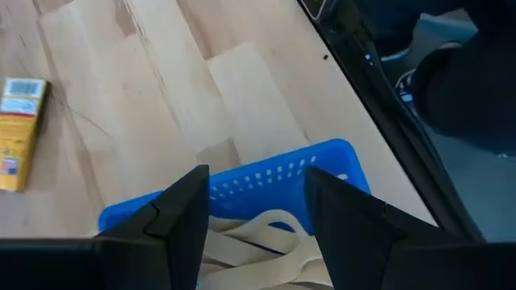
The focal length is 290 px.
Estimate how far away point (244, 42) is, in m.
0.248
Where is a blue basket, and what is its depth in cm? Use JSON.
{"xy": [258, 187], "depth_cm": 20.9}
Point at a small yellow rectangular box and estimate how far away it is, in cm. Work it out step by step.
Pixel: (6, 163)
Opposite edges: (0, 188), (29, 78)
Size in the image = sqrt((29 - 0)^2 + (188 - 78)^2) = 114 px
True size ≈ 9.4 cm
Distance from the camera = focal length * true size / size in the image = 290 * 9.4 / 114 = 23.9 cm
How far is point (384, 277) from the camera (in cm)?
6.1
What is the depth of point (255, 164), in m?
0.166
